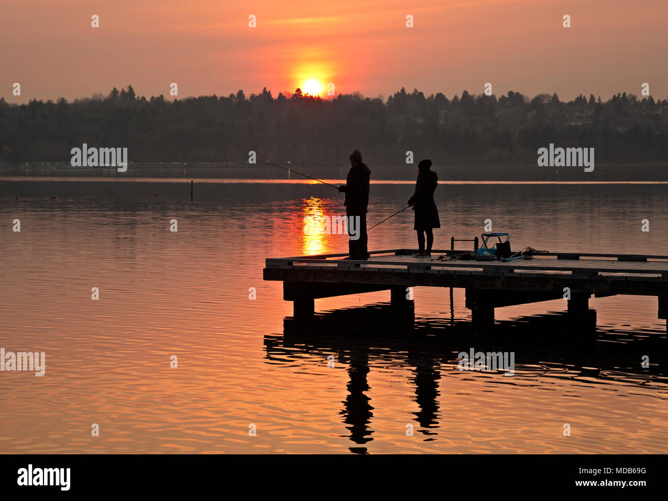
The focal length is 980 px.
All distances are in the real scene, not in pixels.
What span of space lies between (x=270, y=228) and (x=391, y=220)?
1100 cm

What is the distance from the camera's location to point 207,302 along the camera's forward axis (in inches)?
895

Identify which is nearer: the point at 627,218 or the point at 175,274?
the point at 175,274

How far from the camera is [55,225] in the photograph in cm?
5403

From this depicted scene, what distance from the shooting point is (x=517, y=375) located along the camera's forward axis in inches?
606

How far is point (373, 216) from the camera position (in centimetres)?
7069

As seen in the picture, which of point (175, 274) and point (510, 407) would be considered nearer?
point (510, 407)

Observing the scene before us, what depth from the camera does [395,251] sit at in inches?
963

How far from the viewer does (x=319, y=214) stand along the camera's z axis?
73123 millimetres

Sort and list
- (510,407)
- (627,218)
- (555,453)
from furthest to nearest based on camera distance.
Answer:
(627,218) > (510,407) > (555,453)

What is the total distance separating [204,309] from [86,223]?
36.8 m

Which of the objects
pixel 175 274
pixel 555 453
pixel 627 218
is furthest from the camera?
pixel 627 218

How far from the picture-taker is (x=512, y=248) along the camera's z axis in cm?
3770

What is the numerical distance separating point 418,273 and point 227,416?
7.88 m

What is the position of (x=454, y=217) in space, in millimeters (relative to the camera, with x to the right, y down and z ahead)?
(8257, -2244, 66895)

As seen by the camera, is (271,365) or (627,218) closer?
(271,365)

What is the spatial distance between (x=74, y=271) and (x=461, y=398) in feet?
61.1

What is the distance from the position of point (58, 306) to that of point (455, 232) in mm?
31850

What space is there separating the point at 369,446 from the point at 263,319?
9602 mm

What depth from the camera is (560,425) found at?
12.3m

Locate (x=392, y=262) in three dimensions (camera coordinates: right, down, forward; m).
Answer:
(1.23, 0.25, 20.71)

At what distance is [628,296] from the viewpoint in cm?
2458

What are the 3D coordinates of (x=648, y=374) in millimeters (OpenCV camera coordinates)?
(4980, 1963, 15473)
